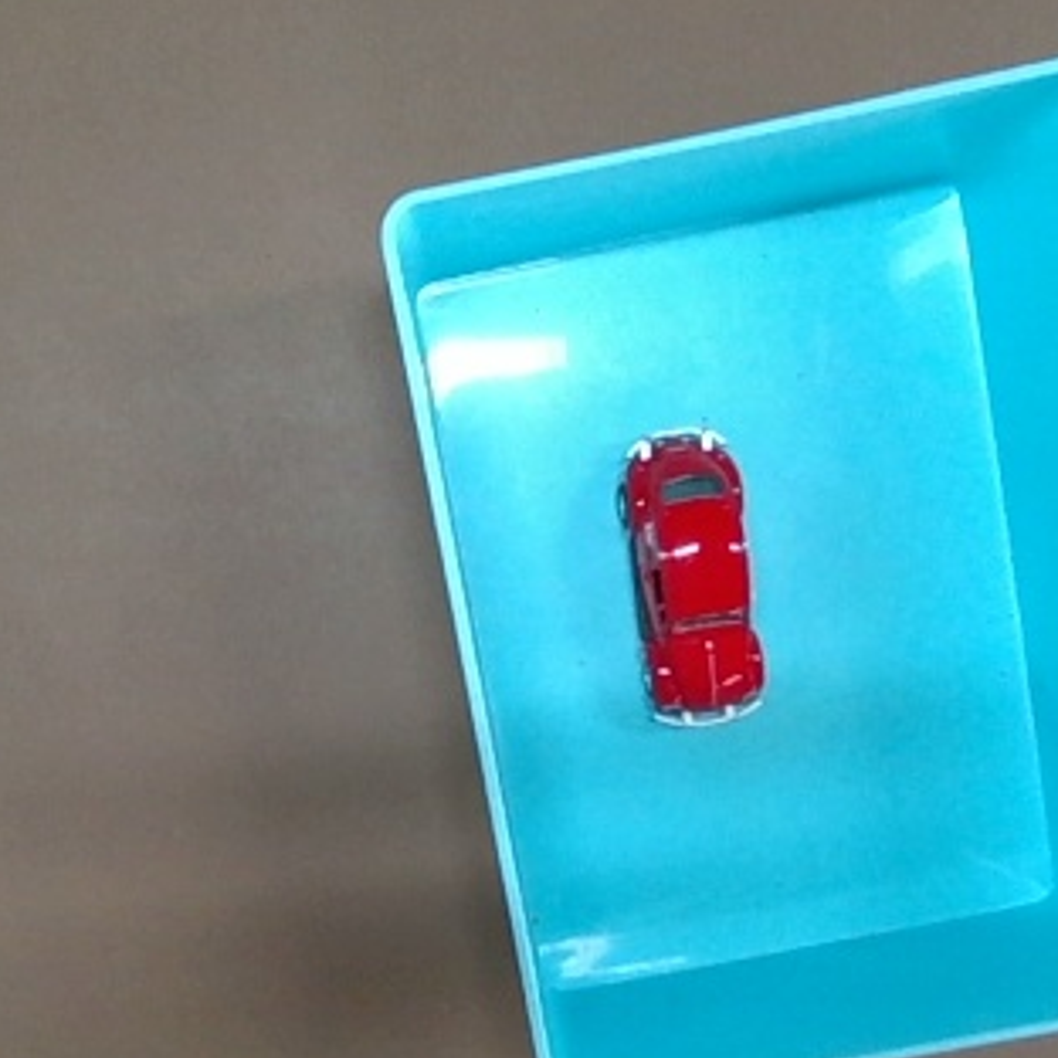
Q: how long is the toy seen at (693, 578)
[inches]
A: 4.3 inches
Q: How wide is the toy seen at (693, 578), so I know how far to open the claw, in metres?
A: 0.042 metres
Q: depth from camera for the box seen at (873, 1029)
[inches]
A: 18.8 inches
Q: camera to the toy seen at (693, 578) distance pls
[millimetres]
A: 498 millimetres
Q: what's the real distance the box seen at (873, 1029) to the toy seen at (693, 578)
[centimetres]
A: 17.9 centimetres
